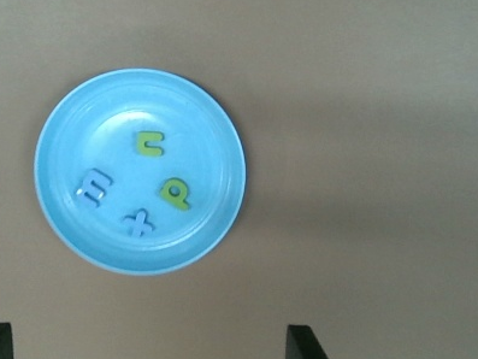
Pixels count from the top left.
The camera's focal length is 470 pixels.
What's the actual width across the blue plate at pixel (x=141, y=170)? A rough figure will do.

0.20 metres

